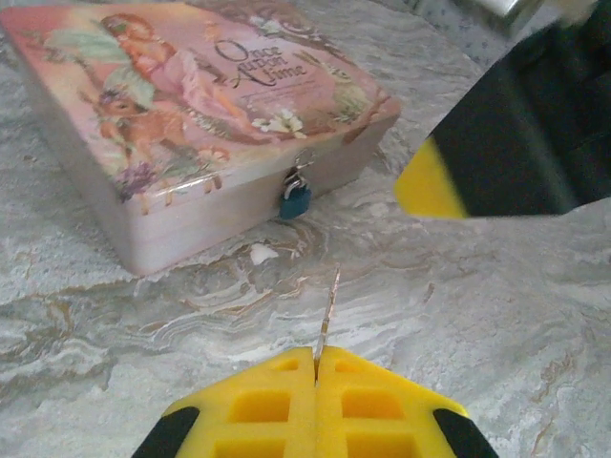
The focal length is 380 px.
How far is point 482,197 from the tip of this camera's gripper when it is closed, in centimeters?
9.4

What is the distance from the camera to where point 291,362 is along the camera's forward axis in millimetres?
82

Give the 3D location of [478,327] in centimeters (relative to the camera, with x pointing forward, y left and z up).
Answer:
(31.9, -14.4, -8.4)

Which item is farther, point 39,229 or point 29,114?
point 29,114

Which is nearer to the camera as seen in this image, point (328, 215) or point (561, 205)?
point (561, 205)

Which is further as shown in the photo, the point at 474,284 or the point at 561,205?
the point at 474,284

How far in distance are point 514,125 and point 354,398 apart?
0.112 m

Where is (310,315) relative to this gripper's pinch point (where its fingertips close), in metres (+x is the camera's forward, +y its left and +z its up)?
(0.182, 0.001, -0.028)

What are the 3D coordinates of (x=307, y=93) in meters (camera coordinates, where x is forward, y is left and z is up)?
(0.291, 0.002, 0.106)

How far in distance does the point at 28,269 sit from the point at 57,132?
8.8cm

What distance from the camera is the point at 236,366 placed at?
0.237 metres

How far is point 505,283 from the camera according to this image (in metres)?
0.362

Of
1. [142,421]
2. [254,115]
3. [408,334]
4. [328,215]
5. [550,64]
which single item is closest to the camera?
[550,64]

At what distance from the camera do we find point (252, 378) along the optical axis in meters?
0.074

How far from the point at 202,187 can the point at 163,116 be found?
0.177 feet

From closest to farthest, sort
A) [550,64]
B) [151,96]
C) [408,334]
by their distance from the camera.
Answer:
[550,64]
[151,96]
[408,334]

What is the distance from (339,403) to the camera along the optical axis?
6.7cm

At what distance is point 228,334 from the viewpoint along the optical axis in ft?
0.813

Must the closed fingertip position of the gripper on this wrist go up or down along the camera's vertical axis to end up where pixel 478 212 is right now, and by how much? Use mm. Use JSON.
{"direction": "up", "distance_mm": 42}

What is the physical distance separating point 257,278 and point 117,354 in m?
0.102

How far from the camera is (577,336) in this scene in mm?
352

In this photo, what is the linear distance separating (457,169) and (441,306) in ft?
0.670

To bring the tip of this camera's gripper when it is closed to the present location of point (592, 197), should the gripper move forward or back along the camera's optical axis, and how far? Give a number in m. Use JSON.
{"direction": "forward", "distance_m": 0.036}

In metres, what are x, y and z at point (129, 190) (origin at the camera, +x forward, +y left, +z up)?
(0.185, 0.090, 0.019)

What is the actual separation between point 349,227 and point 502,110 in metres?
0.213

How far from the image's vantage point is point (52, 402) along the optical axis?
19.6cm

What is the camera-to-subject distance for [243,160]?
8.81 inches
